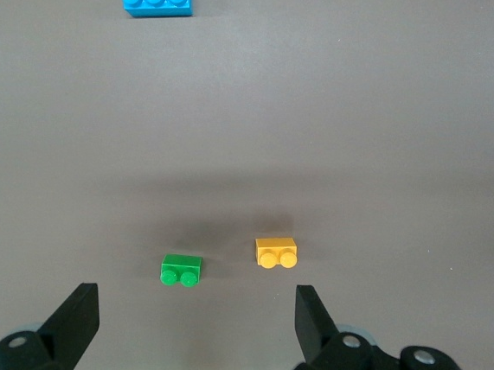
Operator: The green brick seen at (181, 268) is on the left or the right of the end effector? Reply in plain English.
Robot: It's left for the green brick seen at (181, 268).
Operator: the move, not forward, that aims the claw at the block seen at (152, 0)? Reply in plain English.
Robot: 82 millimeters left and 263 millimeters up should do it.
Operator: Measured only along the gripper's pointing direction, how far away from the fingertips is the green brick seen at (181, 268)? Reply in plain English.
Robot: Still 362 millimeters.
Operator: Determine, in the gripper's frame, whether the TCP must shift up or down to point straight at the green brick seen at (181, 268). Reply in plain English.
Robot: To aim directly at the green brick seen at (181, 268), the end effector must shift, in its own frame, down.
